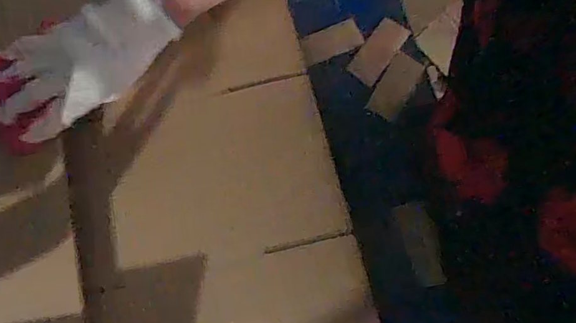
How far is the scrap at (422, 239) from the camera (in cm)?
46.3
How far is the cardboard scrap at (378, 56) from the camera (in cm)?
51.4
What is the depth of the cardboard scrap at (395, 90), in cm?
49.9
